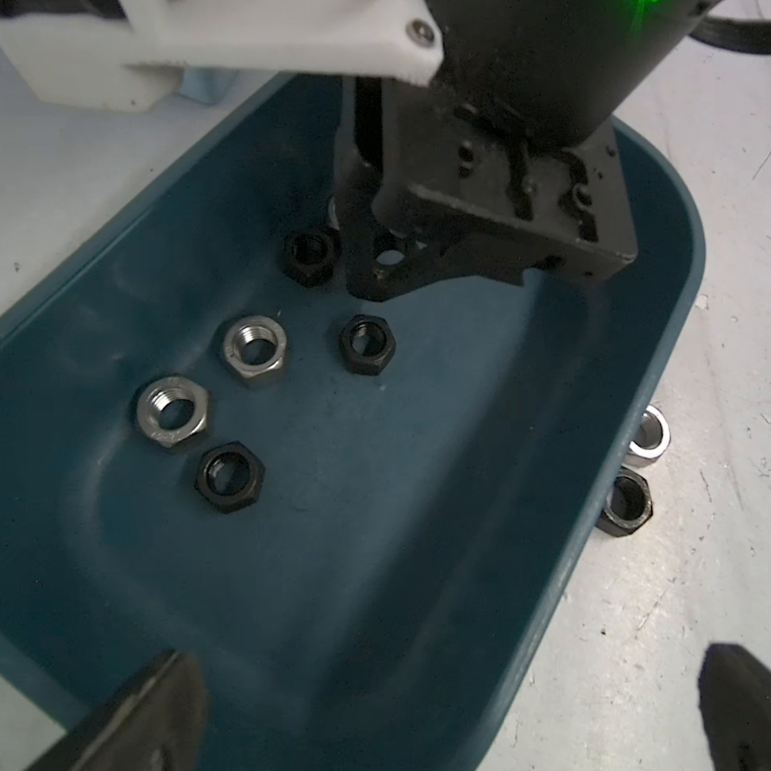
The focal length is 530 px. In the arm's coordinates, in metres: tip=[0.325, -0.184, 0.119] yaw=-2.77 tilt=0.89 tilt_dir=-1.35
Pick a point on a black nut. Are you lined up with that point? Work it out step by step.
Black nut: at (231, 473)
Where the gripper would land if lowered straight down: (376, 639)
Gap right in the picture ≈ -0.054 m
Gap up in the picture ≈ 0.051 m
Picture right, in the arm's axes = (cos(yaw), sin(yaw)) = (cos(-2.77), sin(-2.77)) = (-0.932, -0.363)
Picture up, in the arm's axes = (-sin(yaw), cos(yaw)) = (0.363, -0.932)
Move = gap right × picture right + gap up × picture up = -0.054 × (-0.932, -0.363) + 0.051 × (0.363, -0.932) = (0.069, -0.028) m
Target = tip + move = (0.325, -0.184) + (0.069, -0.028) = (0.394, -0.212) m
Distance to move = √(0.069² + (-0.028)²) = 0.074 m
Lined up (within 0.02 m)? 0.074 ≥ 0.02, so no
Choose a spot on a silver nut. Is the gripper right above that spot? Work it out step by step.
Silver nut: at (163, 417)
Where the gripper would land if lowered straight down: (376, 639)
Gap right in the picture ≈ -0.080 m
Gap up in the picture ≈ 0.070 m
Picture right, in the arm's axes = (cos(yaw), sin(yaw)) = (cos(-2.77), sin(-2.77)) = (-0.932, -0.363)
Picture up, in the arm's axes = (-sin(yaw), cos(yaw)) = (0.363, -0.932)
Move = gap right × picture right + gap up × picture up = -0.080 × (-0.932, -0.363) + 0.070 × (0.363, -0.932) = (0.100, -0.036) m
Target = tip + move = (0.325, -0.184) + (0.100, -0.036) = (0.425, -0.220) m
Distance to move = √(0.100² + (-0.036)²) = 0.106 m
Lined up (within 0.02 m)? 0.106 ≥ 0.02, so no
